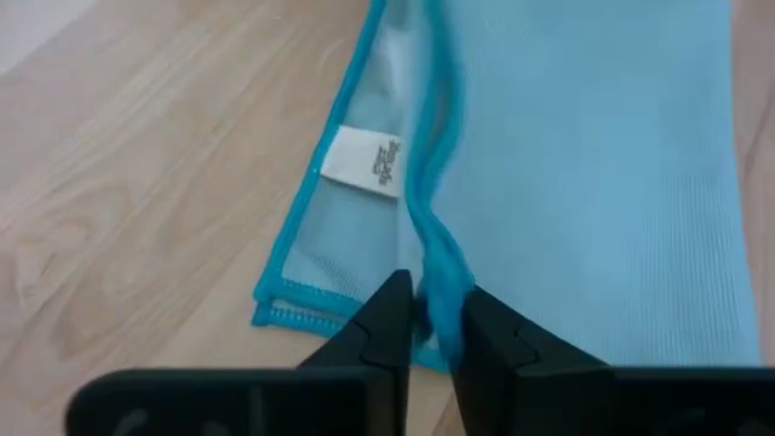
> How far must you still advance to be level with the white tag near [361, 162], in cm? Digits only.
6.3
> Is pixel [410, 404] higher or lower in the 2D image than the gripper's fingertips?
lower
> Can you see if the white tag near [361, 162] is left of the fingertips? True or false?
true
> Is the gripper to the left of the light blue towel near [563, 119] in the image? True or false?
true
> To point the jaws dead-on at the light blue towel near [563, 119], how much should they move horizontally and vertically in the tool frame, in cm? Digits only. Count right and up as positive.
[6.5, 3.9]
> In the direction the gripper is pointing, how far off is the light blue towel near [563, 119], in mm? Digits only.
79
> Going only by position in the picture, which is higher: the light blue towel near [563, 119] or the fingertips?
the light blue towel near [563, 119]
